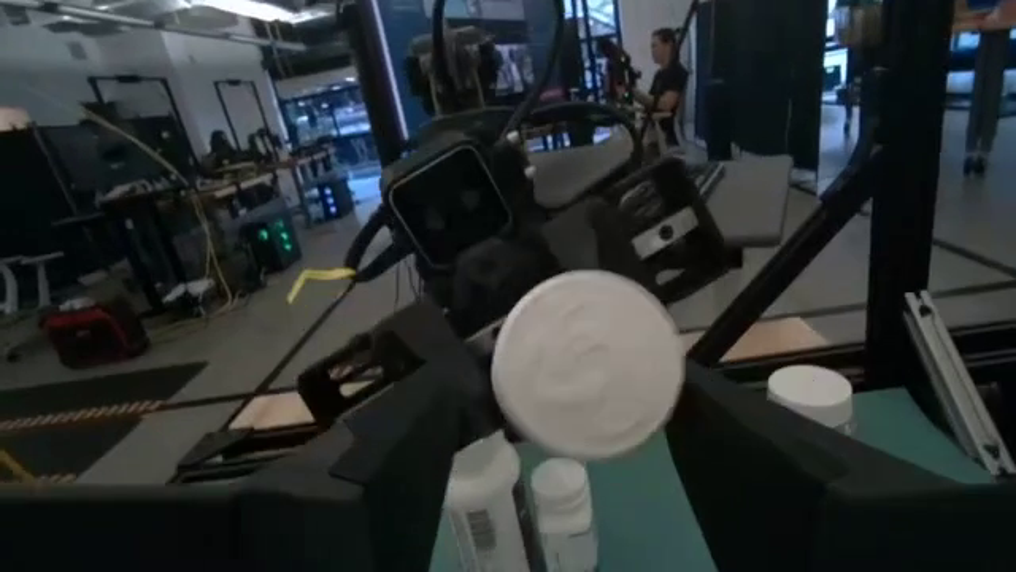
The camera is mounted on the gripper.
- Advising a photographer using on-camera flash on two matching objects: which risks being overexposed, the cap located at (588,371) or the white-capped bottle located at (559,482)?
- the cap
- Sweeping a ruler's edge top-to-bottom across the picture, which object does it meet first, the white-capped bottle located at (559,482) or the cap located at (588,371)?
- the cap
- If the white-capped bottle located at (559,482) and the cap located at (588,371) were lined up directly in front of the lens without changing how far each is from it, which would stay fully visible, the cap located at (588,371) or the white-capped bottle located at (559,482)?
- the cap
